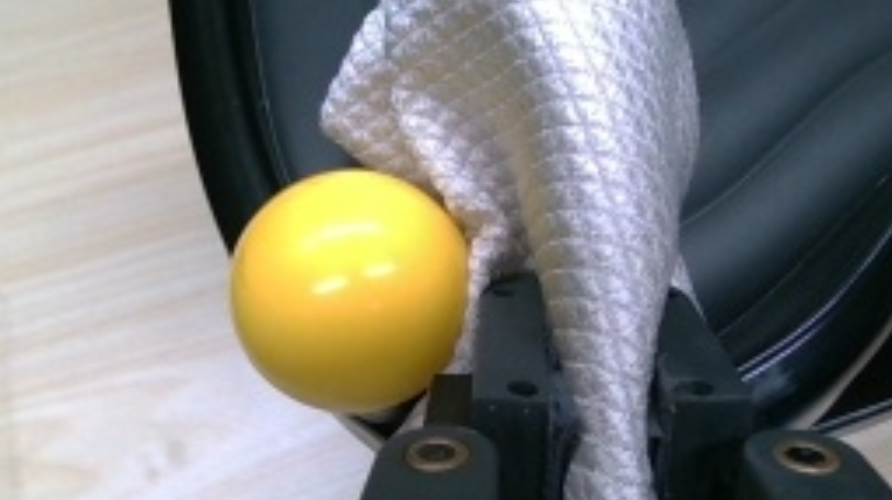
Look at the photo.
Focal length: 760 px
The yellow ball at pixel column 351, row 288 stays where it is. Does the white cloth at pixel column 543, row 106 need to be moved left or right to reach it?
Left.
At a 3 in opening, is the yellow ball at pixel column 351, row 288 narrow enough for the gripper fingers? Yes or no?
Yes.
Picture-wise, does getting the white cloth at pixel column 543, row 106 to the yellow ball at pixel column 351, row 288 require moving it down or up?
Down.
